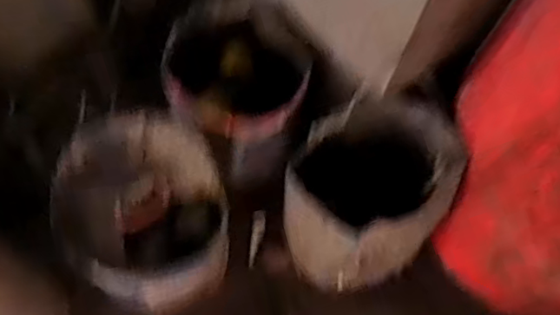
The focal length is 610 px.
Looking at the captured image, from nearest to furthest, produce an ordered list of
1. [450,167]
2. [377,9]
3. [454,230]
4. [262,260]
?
[377,9], [450,167], [454,230], [262,260]

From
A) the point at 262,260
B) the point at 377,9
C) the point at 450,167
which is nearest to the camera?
the point at 377,9

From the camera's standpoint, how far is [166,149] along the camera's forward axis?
0.93 metres

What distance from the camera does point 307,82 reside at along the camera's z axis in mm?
1036

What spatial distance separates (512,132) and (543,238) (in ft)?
0.55

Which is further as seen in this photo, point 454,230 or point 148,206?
point 454,230

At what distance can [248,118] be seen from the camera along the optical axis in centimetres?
119.2

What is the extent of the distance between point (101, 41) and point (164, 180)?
1.569 feet

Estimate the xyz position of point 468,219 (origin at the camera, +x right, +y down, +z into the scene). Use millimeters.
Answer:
(321, 105, 1051)

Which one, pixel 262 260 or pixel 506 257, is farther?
pixel 262 260

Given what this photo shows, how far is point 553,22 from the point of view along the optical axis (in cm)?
71.5

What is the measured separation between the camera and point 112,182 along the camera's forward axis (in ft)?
2.98

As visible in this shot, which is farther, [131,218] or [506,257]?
[506,257]

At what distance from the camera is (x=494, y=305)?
3.908ft

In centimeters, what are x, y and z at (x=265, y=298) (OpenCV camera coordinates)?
(-2.9, 27.8, 121.6)

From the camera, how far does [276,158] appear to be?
1.15m

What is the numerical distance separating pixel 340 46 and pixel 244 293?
524 mm

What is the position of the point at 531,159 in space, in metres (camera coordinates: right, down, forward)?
(0.338, 0.002, 0.829)

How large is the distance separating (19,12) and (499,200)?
952 millimetres

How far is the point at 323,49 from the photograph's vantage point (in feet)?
3.31

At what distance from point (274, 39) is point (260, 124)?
0.20 m

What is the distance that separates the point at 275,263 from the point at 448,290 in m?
0.35

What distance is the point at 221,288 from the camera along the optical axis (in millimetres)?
1190
